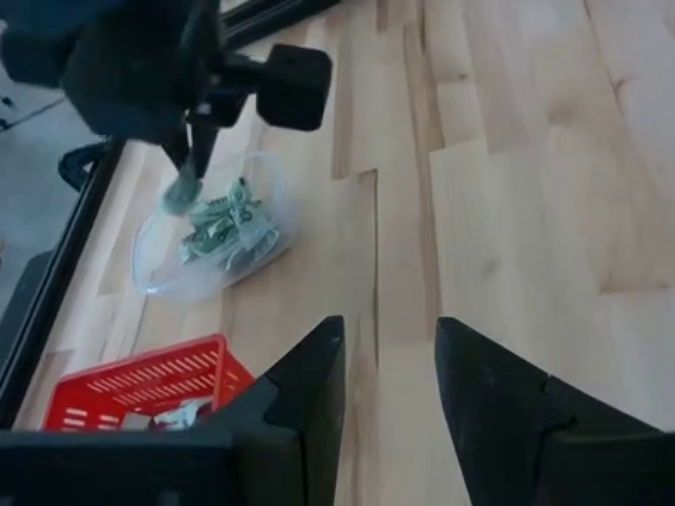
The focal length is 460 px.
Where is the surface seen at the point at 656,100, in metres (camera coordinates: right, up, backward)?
(0.205, 0.098, -0.286)

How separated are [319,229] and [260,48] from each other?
1.057 feet

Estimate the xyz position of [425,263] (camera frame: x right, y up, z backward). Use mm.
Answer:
(59, -7, -304)

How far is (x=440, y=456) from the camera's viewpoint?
239 millimetres

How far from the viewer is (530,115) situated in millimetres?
325

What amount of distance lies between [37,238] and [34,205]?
32.4cm

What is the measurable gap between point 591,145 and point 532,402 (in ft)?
0.918

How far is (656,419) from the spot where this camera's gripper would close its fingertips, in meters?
0.174

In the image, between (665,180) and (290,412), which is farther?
(665,180)

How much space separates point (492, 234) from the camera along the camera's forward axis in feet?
0.956

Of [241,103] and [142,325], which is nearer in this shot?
[241,103]

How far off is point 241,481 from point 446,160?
0.329 m

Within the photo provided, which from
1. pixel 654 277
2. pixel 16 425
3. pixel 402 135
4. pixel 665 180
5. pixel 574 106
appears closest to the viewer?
pixel 654 277

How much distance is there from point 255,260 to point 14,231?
8.953 feet

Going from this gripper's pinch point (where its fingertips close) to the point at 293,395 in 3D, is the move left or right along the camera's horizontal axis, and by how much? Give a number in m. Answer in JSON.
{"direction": "left", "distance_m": 0.020}

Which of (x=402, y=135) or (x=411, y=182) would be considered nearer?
(x=411, y=182)

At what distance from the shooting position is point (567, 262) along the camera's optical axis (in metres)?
0.260

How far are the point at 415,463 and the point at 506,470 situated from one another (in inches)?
7.64

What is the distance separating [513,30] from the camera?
378mm

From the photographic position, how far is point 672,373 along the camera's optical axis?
0.688ft

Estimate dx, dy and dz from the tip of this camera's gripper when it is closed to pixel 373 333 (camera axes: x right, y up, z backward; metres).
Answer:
(0.010, -0.032, -0.186)

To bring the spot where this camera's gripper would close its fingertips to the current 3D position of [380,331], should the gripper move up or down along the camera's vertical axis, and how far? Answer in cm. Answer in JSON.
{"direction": "down", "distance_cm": 3.0}

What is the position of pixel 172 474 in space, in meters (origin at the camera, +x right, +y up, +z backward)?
(-0.013, -0.018, -0.036)

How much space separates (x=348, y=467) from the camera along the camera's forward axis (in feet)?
0.849

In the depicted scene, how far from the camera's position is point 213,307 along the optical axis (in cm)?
37.6

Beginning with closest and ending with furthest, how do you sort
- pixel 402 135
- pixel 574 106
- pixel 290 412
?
pixel 290 412
pixel 574 106
pixel 402 135

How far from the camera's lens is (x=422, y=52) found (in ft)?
1.372
